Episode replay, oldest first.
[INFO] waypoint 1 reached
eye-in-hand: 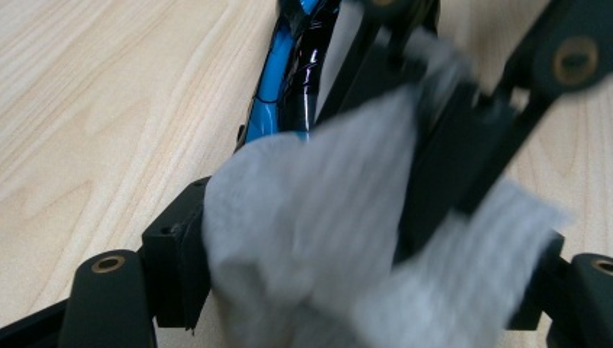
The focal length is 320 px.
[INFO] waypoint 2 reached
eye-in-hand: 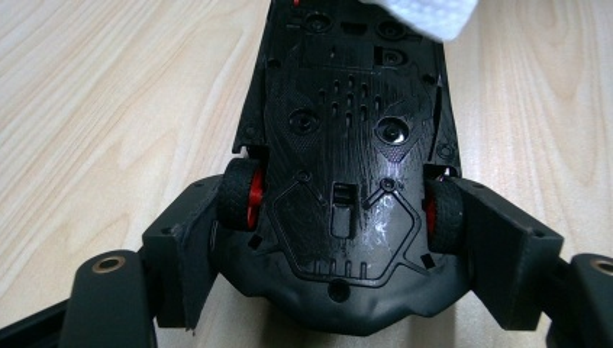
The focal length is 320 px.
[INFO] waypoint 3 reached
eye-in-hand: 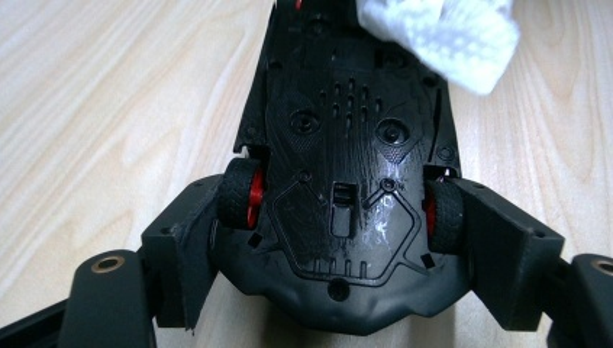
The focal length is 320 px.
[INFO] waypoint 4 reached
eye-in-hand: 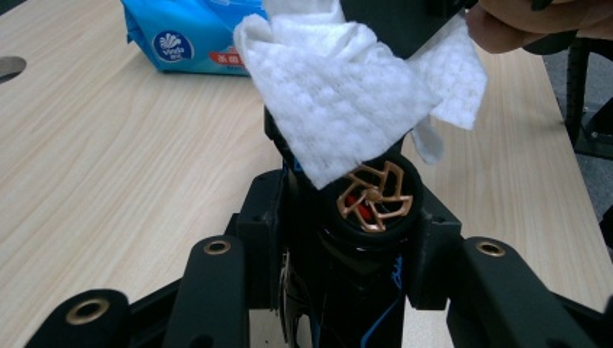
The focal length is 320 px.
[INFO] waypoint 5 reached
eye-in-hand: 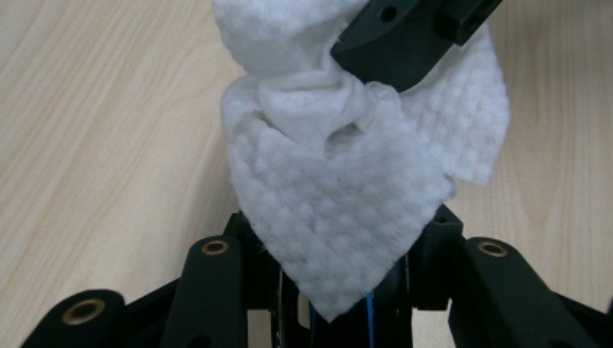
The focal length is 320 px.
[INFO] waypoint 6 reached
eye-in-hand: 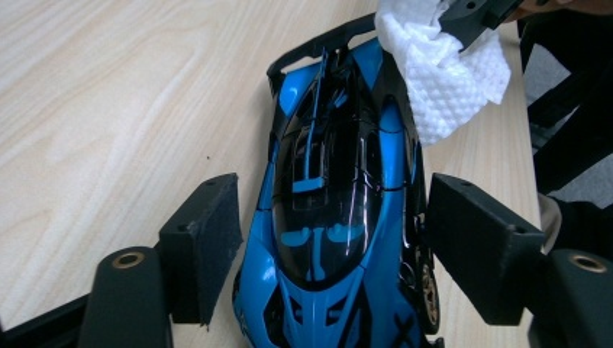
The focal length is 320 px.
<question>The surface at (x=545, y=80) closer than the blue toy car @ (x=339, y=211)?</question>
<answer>No.</answer>
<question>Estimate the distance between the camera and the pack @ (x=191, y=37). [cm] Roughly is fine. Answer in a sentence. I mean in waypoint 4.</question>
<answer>I'd estimate 26 cm.</answer>
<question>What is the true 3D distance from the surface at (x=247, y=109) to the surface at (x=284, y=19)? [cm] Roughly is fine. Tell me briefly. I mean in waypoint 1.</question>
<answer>Around 4 cm.</answer>
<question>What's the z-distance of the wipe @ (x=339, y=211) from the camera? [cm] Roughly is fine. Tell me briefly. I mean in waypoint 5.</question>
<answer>Around 6 cm.</answer>
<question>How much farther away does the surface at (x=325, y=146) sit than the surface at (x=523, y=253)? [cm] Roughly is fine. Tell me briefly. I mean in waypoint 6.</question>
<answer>By about 4 cm.</answer>
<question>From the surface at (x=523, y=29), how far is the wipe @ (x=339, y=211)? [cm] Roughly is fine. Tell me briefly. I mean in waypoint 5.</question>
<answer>Close to 19 cm.</answer>
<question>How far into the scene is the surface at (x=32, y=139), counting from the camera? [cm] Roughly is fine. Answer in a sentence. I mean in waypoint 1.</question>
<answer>Its depth is about 12 cm.</answer>
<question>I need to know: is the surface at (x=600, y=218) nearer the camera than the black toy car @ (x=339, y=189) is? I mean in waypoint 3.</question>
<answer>No.</answer>
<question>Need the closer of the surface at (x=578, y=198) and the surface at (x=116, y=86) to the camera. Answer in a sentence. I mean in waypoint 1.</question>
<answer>It looks like the surface at (x=578, y=198) is nearer.</answer>
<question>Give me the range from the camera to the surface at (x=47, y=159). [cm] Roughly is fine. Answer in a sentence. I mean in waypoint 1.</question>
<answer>I'd say 12 cm.</answer>
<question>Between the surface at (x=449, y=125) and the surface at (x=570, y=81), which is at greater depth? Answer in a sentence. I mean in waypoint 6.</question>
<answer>The surface at (x=570, y=81) is further away.</answer>
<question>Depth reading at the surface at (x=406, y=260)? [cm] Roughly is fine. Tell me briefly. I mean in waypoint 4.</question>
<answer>About 8 cm from the camera.</answer>
